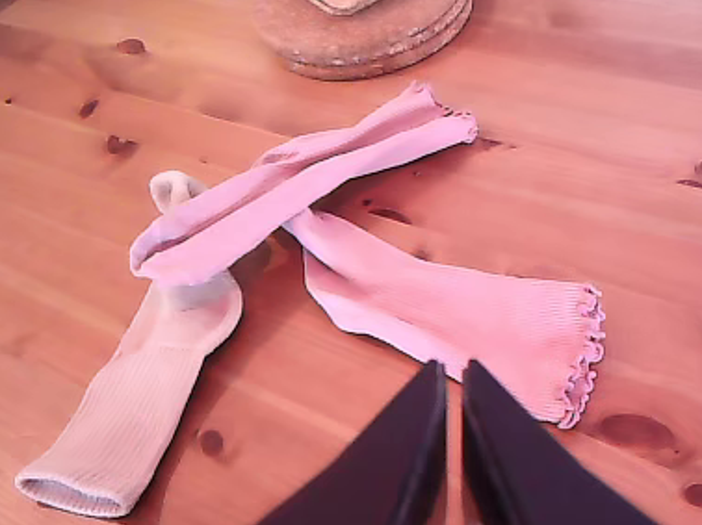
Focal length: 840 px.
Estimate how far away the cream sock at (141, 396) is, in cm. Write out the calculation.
True size ~ 15.1 cm
Edge pixels: (63, 509), (228, 273)
Apparent size = sqrt((228 - 63)**2 + (509 - 273)**2) = 288 px
Depth = focal length * true size / apparent size = 840 * 15.1 / 288 = 44.0 cm
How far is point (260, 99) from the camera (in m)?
0.67
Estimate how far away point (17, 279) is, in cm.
56.3
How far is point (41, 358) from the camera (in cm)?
50.7
